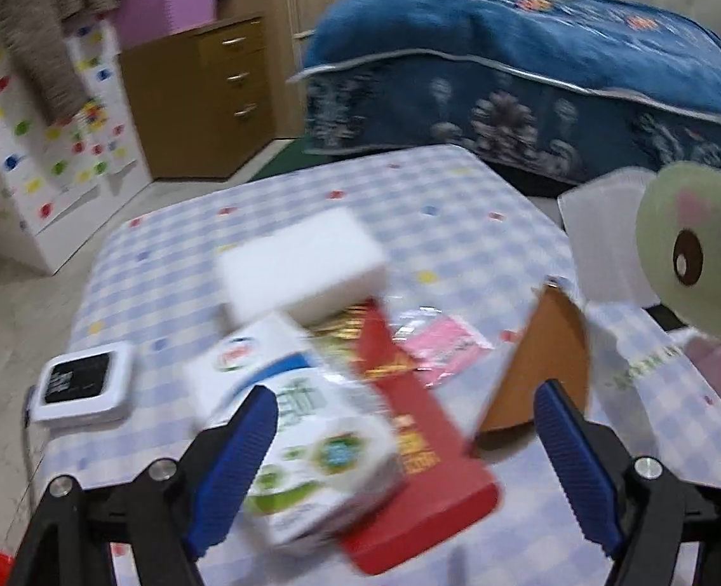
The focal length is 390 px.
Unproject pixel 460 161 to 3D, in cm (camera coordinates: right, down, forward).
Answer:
(11.3, -15.2, 42.1)

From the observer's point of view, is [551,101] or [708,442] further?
[551,101]

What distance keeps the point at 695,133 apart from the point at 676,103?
0.06 m

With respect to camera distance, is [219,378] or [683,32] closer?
[219,378]

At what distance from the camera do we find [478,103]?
0.49 metres

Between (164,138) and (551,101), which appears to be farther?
(164,138)

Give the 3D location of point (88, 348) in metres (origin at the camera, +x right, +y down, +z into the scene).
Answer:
(-0.202, 0.040, 0.236)

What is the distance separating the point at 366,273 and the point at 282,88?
150.4 centimetres

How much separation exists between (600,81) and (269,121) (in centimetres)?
140.0

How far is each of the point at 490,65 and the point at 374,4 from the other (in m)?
0.18

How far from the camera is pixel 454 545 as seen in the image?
0.15 m

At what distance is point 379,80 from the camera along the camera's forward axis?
20.35 inches

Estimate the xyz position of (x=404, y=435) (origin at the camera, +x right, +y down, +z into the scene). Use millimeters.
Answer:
(21, 72, 188)

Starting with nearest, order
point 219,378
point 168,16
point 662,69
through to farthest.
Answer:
point 219,378, point 662,69, point 168,16

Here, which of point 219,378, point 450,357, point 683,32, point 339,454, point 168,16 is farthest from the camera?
point 683,32

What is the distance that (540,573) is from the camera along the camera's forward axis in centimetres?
12.9

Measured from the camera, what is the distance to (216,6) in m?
1.22

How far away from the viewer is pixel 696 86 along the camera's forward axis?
0.34 meters

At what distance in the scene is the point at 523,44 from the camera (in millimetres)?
407

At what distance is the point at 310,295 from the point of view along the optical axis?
0.751 feet

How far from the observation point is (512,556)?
0.455 ft

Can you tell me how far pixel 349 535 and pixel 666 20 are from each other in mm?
2488

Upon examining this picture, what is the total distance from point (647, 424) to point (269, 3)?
1.66 m
